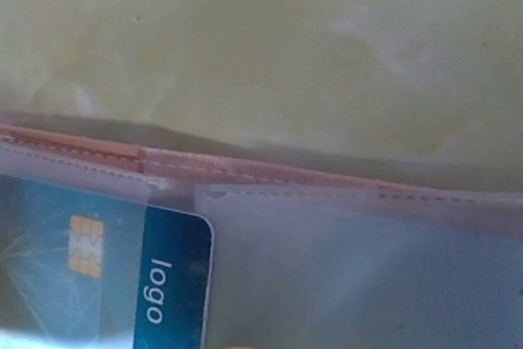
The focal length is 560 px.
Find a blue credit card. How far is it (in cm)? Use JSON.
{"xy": [88, 268], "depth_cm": 11.8}
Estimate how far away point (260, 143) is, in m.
0.104
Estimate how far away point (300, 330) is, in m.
0.100
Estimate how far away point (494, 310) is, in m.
0.089
